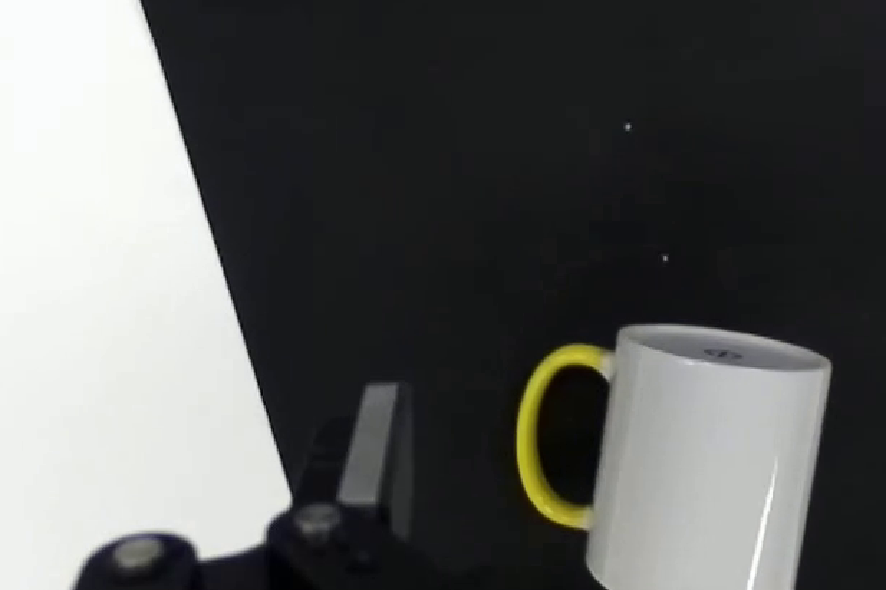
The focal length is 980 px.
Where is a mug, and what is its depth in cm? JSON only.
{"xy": [707, 475], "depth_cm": 34.9}
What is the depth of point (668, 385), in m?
0.349
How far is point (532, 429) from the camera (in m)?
0.415
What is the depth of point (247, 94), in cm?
39.7
